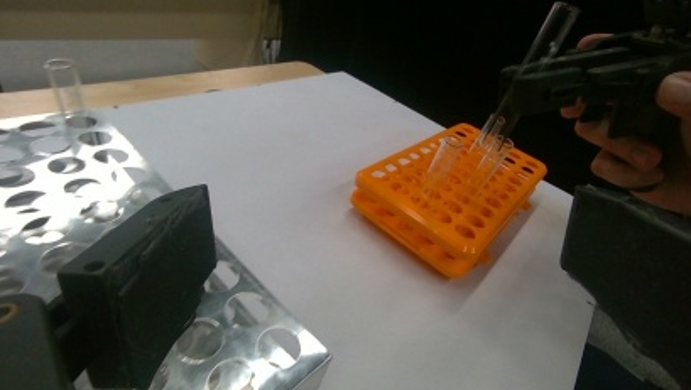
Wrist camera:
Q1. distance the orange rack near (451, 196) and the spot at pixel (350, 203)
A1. 3.9 inches

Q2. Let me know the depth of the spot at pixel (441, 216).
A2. 12.5 inches

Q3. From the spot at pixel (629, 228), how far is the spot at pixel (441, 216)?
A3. 9.6 inches

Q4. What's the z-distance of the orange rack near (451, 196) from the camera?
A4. 13.3 inches

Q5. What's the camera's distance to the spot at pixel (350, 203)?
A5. 14.6 inches

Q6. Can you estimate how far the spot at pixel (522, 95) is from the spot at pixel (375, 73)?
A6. 48.2 inches

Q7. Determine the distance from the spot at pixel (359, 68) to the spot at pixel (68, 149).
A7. 51.7 inches

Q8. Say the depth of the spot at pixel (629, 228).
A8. 2.9 inches

